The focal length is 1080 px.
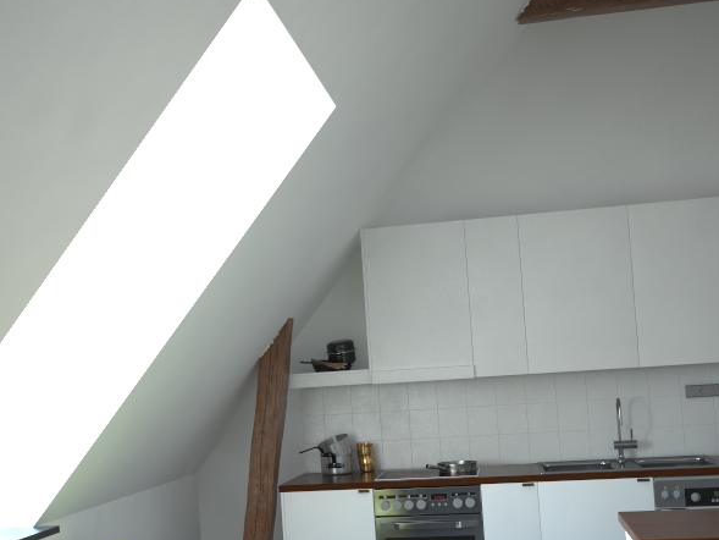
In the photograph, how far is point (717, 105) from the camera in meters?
6.64

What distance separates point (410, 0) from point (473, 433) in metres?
3.10

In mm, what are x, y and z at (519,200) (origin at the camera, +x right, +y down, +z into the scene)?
(969, -416, 6742)

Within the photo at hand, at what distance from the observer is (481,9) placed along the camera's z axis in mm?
5523

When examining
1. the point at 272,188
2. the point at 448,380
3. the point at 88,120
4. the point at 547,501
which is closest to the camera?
the point at 88,120

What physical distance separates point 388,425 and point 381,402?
0.49ft

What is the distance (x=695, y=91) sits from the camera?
262 inches

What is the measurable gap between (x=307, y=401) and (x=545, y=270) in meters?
1.70

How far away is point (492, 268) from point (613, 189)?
98 centimetres

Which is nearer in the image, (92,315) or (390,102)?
(92,315)

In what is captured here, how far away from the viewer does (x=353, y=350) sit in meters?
6.57

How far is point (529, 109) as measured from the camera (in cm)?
678

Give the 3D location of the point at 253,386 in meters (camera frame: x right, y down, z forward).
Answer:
(-0.66, 0.72, 6.64)

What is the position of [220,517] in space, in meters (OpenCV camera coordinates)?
(-0.89, 1.58, 6.81)

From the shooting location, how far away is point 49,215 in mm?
2773

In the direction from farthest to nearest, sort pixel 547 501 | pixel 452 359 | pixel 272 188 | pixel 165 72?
pixel 452 359 > pixel 547 501 > pixel 272 188 > pixel 165 72

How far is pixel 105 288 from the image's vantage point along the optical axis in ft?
14.6

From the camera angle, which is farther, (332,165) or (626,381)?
(626,381)

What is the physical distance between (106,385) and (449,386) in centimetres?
278

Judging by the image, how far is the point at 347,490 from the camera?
5973 mm

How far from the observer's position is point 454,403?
6678 mm

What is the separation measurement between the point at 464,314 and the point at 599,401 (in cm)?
103

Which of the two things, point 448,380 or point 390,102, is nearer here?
point 390,102
